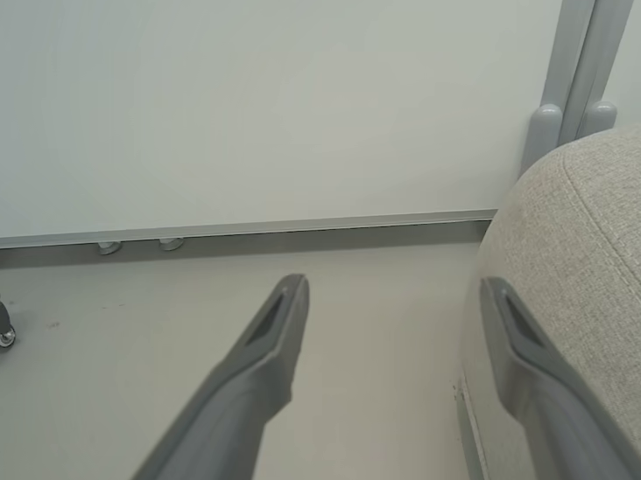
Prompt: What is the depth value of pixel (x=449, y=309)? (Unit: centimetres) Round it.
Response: 54 centimetres

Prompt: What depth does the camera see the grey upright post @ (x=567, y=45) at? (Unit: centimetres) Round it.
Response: 43 centimetres

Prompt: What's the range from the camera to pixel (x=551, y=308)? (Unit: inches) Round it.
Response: 8 inches

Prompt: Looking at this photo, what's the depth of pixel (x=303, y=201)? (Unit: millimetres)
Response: 582 millimetres

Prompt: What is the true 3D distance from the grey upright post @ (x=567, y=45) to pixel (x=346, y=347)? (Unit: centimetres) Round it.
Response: 42 centimetres

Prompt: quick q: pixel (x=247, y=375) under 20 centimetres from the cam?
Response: yes

